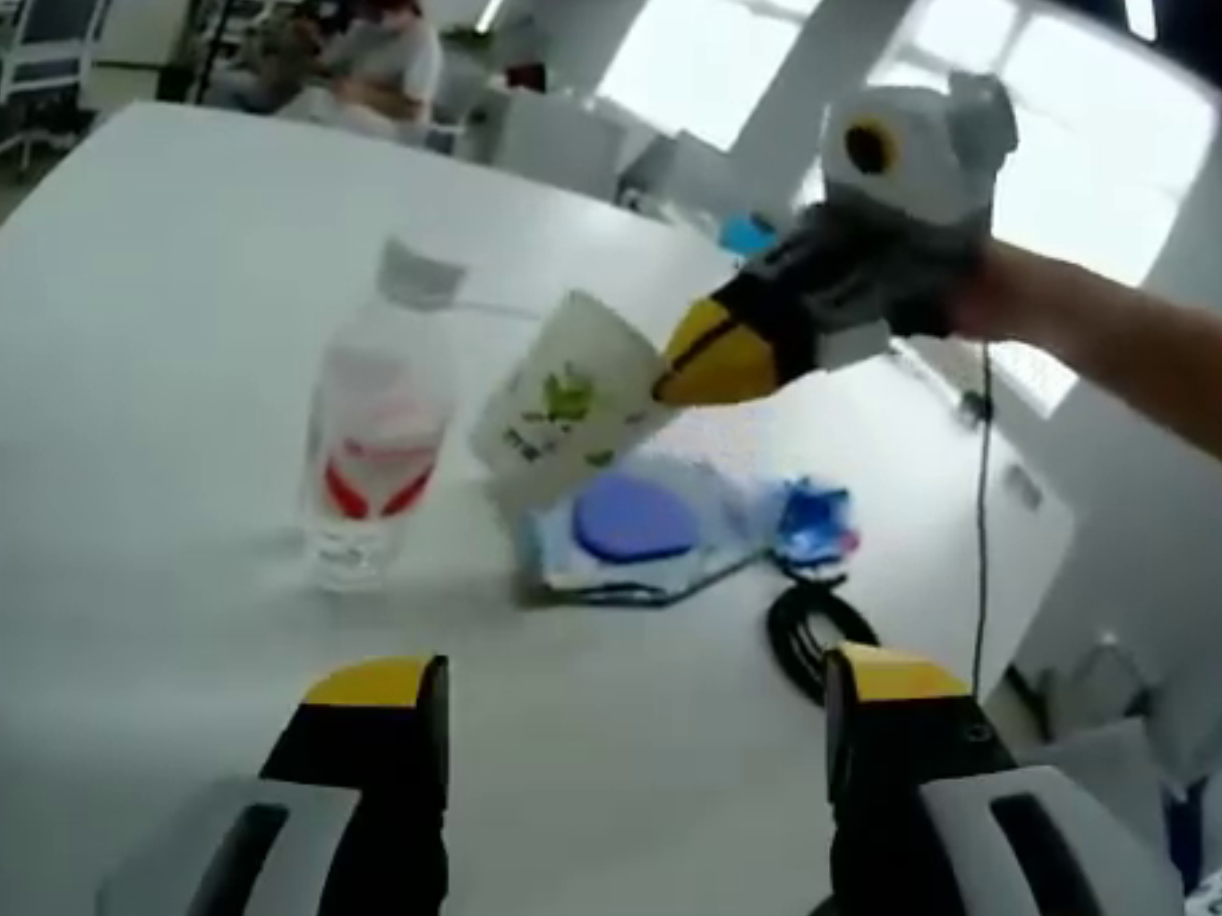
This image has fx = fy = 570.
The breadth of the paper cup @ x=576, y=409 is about 6 centimetres.
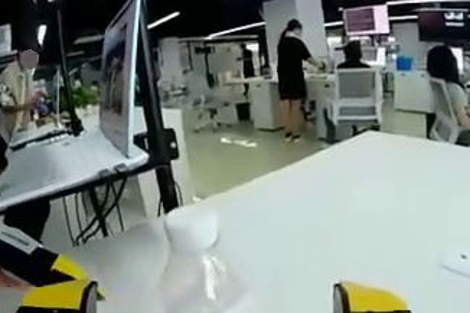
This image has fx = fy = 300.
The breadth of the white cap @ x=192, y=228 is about 3 centimetres.
